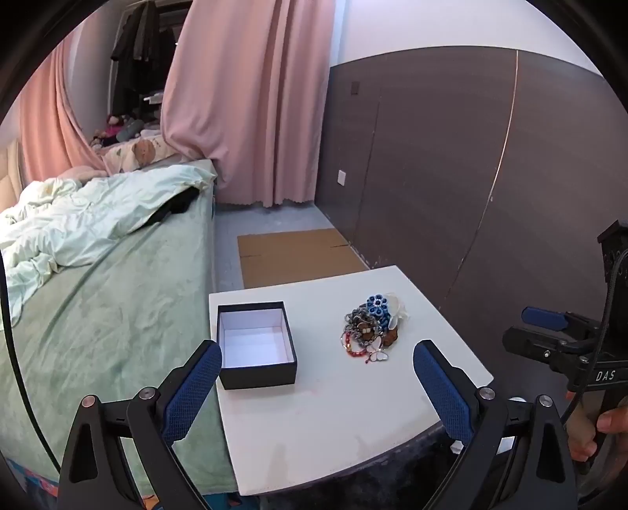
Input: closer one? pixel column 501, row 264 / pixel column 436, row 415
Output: Pixel column 436, row 415.
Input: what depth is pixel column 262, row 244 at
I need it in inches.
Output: 56.7 inches.
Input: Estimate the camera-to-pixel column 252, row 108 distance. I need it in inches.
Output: 50.4 inches.
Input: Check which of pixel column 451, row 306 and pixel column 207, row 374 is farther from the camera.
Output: Pixel column 451, row 306.
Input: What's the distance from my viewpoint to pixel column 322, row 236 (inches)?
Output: 62.2 inches.
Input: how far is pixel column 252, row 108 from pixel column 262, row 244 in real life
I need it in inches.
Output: 36.2 inches.
